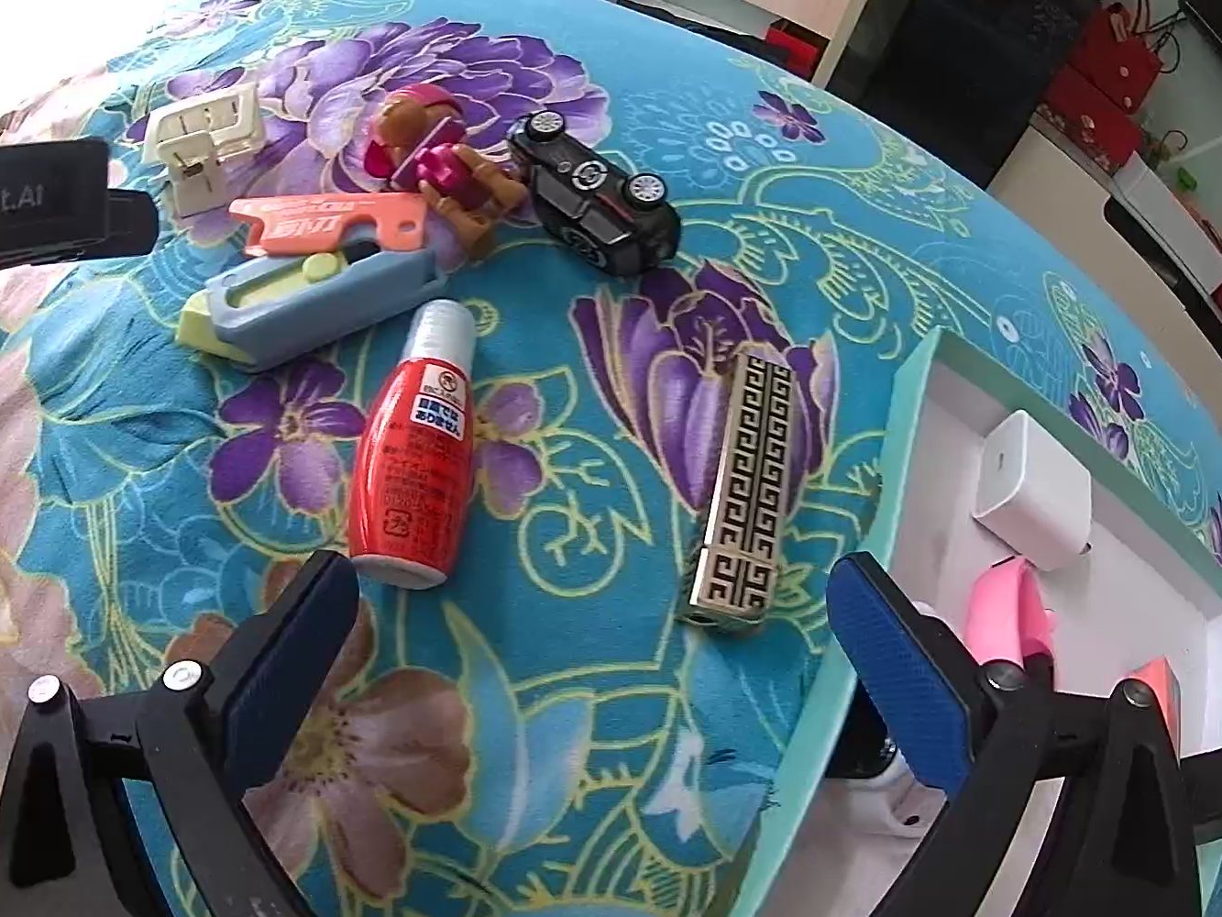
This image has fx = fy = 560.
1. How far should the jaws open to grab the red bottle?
2.5 cm
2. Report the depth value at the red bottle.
11.7 cm
